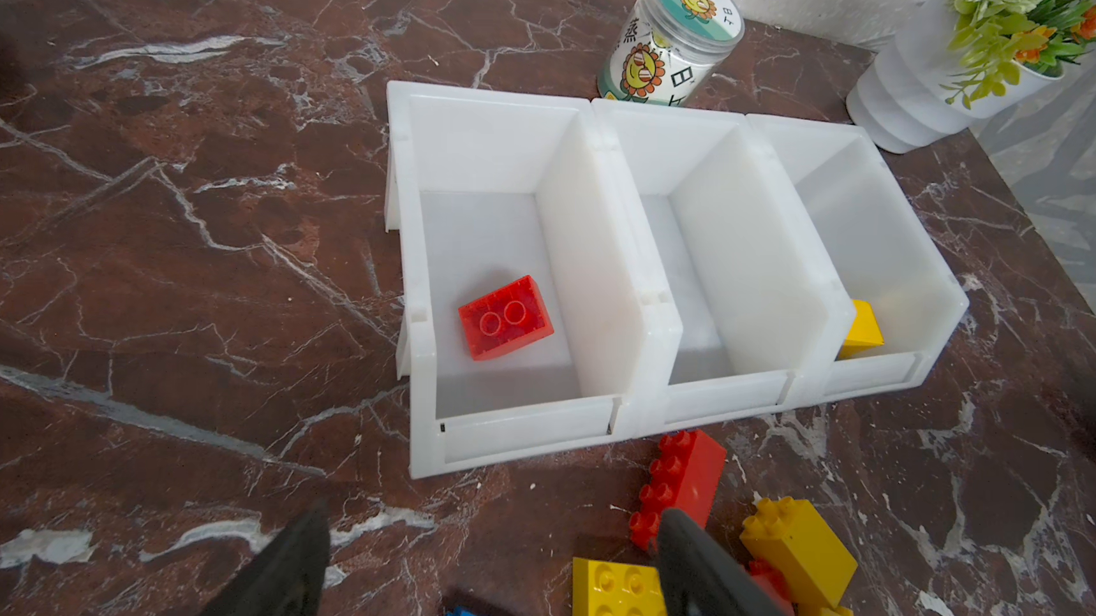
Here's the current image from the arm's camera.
Query: Quick check: the yellow brick at pixel (x=788, y=537) wider than 0.99 inches? Yes or no?
Result: Yes
Query: The round jar at pixel (x=682, y=29) and the yellow brick at pixel (x=788, y=537): which of them is farther from the lens?
Result: The round jar
Query: Find the distance between the yellow brick at pixel (x=788, y=537) and the round jar at pixel (x=682, y=29). Use inches.
Result: 12.4 inches
